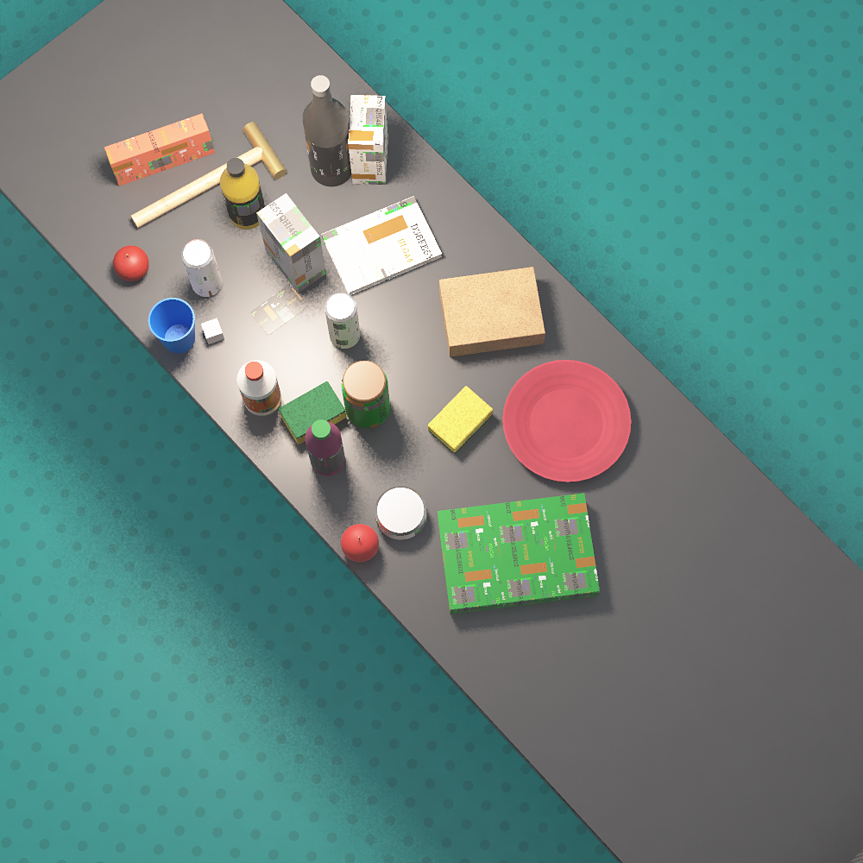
> Could you estimate how far the can near (x=343, y=320) is from the camera? [feet]
9.4 feet
> Could you estimate how far the surface at (x=85, y=293) is from the camera? [feet]
12.1 feet
> Could you estimate how far the book near (x=518, y=553) is from the camera? [feet]
9.4 feet
> Could you estimate how far the cup near (x=173, y=324) is from the camera? [feet]
9.9 feet
> Could you estimate how far the bottle near (x=326, y=135) is from the camera? [feet]
9.6 feet
> Could you estimate how far the surface at (x=559, y=375) is from the camera? [feet]
9.7 feet
> How far does the surface at (x=566, y=516) lie from the point of view of this shot? [feet]
9.4 feet
